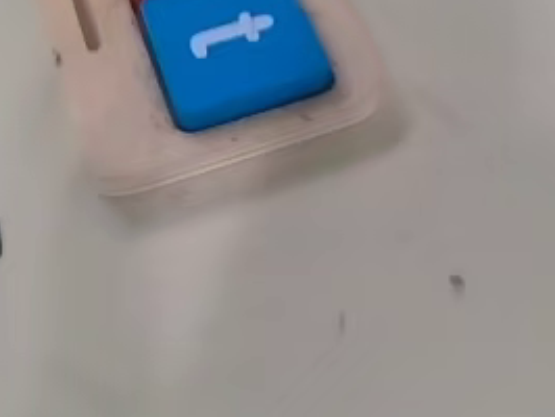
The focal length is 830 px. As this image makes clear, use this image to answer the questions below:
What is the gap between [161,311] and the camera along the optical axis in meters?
0.157

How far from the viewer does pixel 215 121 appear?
0.538ft

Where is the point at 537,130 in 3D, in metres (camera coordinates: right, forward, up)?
(0.053, 0.168, 0.016)

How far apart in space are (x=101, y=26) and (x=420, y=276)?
86 mm

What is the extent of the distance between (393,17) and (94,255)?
8.1 centimetres

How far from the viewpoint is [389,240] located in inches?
6.27

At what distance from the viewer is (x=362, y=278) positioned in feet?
0.515

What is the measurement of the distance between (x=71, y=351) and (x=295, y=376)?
0.042 meters

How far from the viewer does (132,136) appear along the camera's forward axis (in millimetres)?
169

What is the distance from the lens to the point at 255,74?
0.162 meters

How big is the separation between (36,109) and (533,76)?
10.5 centimetres

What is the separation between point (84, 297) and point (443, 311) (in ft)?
0.222

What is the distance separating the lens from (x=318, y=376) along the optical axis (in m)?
0.150

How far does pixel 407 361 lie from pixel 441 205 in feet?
0.104

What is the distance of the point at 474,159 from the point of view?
0.543ft

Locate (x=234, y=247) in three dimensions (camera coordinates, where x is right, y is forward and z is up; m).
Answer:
(-0.008, 0.161, -0.007)

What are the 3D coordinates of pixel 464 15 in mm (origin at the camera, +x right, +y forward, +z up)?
(41, 179, 42)

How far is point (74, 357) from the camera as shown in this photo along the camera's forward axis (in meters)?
0.154
